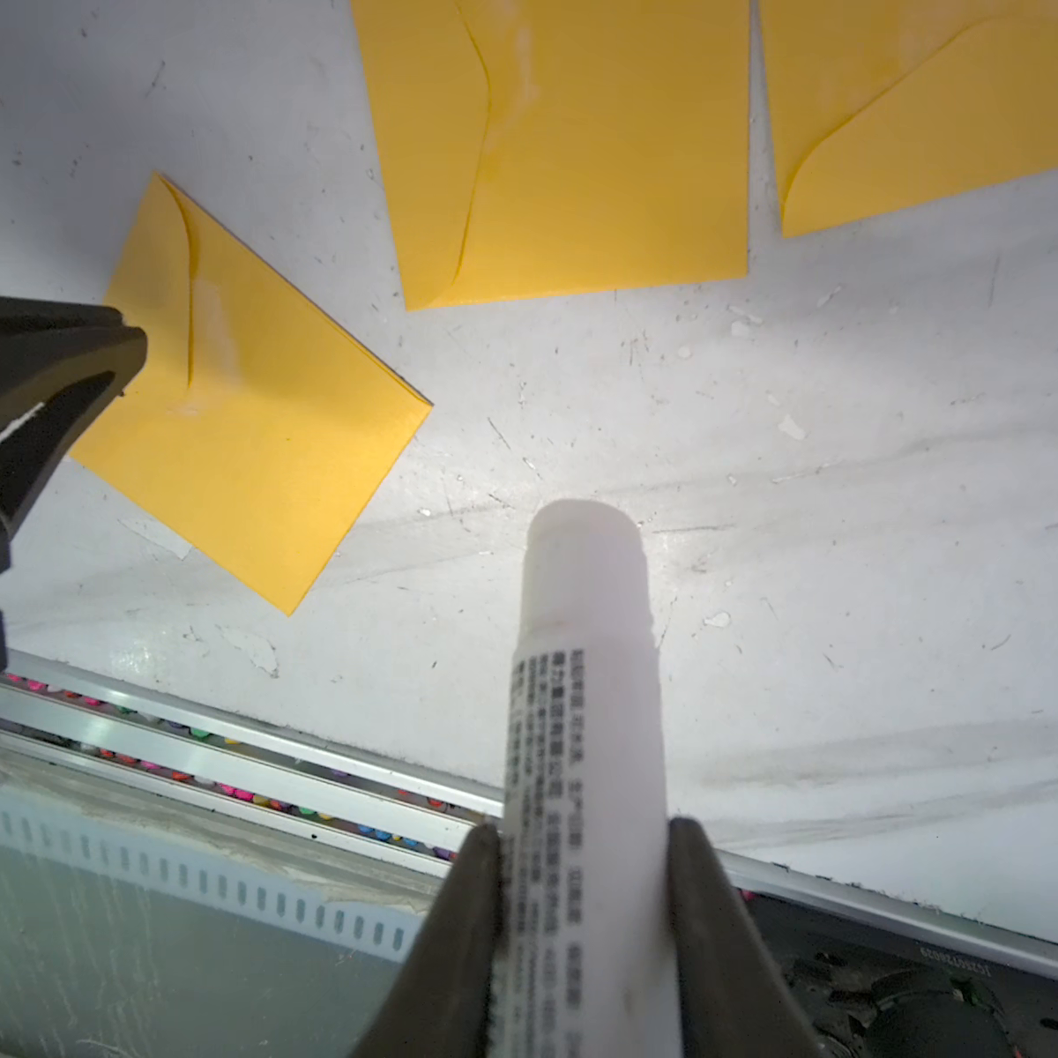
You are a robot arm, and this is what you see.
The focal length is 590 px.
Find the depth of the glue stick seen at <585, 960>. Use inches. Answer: It's roughly 2.7 inches from the lens.
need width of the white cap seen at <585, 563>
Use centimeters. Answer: Around 2.1 centimeters across.
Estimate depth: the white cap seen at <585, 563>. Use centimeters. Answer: 9.9 centimeters, roughly.
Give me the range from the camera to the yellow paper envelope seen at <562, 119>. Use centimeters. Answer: About 17.3 centimeters.
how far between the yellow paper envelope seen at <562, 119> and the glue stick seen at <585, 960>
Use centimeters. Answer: About 18.7 centimeters.
